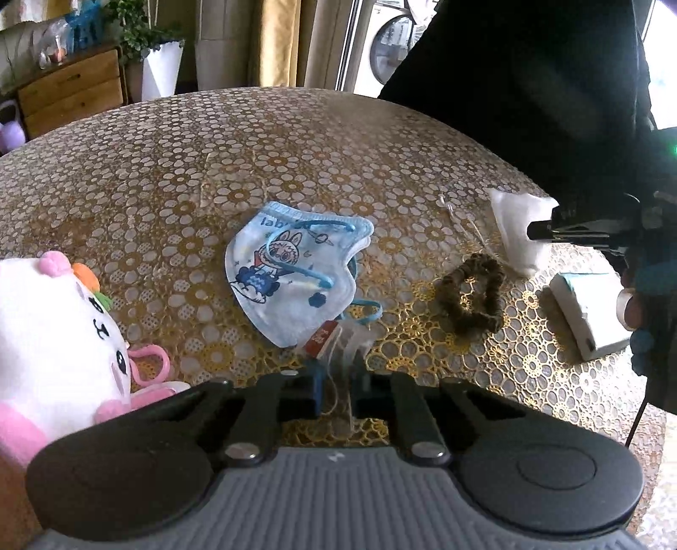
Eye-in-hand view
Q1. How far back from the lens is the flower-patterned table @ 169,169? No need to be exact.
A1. 271 millimetres.

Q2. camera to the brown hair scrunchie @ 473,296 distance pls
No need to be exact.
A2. 218 millimetres.

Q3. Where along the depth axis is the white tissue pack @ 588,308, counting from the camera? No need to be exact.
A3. 213 millimetres.

